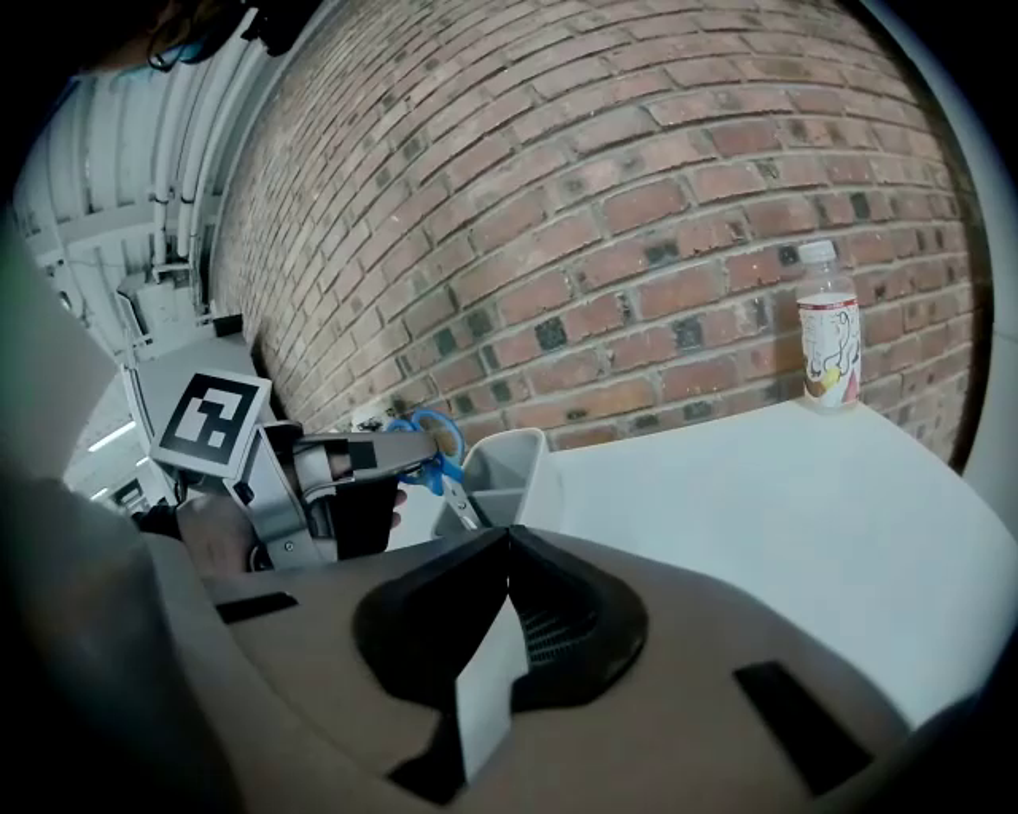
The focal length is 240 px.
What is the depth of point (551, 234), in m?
0.275
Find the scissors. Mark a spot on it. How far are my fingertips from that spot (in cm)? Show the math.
Where the fingertips would meet: at (495, 521), depth ≈ 10.7 cm
Scissors: at (439, 472), depth ≈ 19.4 cm
Forward = object depth − fingertip depth = 19.4 − 10.7 = 8.7 cm
Right of the fingertips ≈ -5.2 cm
Down from the fingertips ≈ 0.1 cm
Total distance = √(forward² + right² + down²) = √(8.7² + (-5.2)² + 0.1²) = 10.1 cm
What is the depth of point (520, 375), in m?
0.372
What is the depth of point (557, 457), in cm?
35.7
